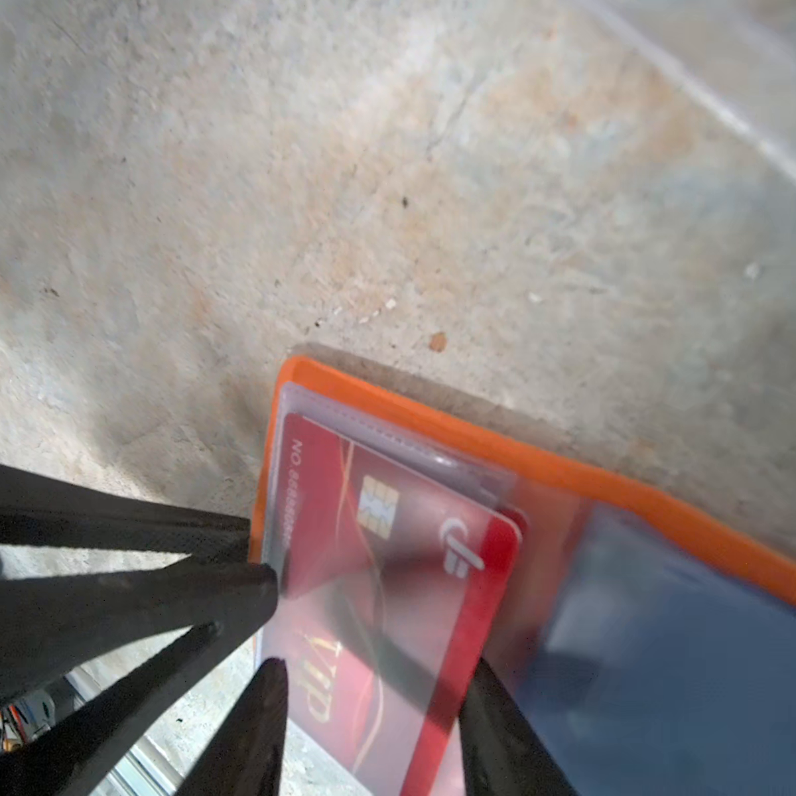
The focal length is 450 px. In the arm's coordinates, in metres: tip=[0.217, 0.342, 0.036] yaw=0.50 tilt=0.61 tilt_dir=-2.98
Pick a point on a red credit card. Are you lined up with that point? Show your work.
Red credit card: at (398, 556)
Where the gripper would land if lowered straight down: (385, 652)
Gap right in the picture ≈ 0.003 m
Gap up in the picture ≈ 0.024 m
Picture right, in the arm's axes = (cos(yaw), sin(yaw)) = (cos(0.50), sin(0.50)) = (0.878, 0.479)
Picture up, in the arm's axes = (-sin(yaw), cos(yaw)) = (-0.479, 0.878)
Move = gap right × picture right + gap up × picture up = 0.003 × (0.878, 0.479) + 0.024 × (-0.479, 0.878) = (-0.009, 0.023) m
New position = tip + move = (0.217, 0.342) + (-0.009, 0.023) = (0.208, 0.365) m
Length of the move = √((-0.009)² + 0.023²) = 0.025 m
Lined up (within 0.02 m)? 0.025 ≥ 0.02, so no
